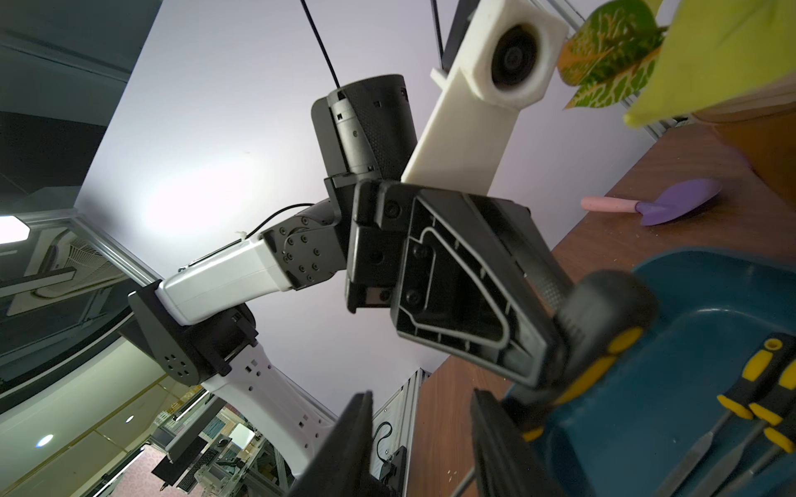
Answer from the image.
[request] Suppose you drive the end effector forward by 63 cm. Would you still come up short of the purple trowel at <684, 195>?
[reply] no
[request] Should the hand be moved left or right to match up with the purple trowel at <684, 195>? Tell me briefly.
[reply] To line up with the purple trowel at <684, 195>, the gripper must shift right.
